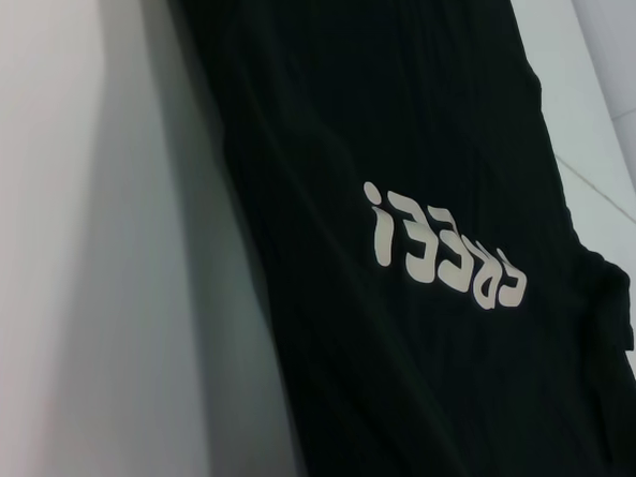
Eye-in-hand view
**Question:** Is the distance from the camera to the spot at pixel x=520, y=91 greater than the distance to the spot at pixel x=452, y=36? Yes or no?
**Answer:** Yes.

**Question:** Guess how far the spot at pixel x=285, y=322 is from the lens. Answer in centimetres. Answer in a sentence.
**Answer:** The depth of the spot at pixel x=285, y=322 is 24 cm.

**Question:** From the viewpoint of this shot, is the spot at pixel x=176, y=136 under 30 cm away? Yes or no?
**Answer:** Yes.

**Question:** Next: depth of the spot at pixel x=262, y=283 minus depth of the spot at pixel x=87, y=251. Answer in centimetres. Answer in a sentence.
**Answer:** The depth gap between the spot at pixel x=87, y=251 and the farther spot at pixel x=262, y=283 is 6 cm.

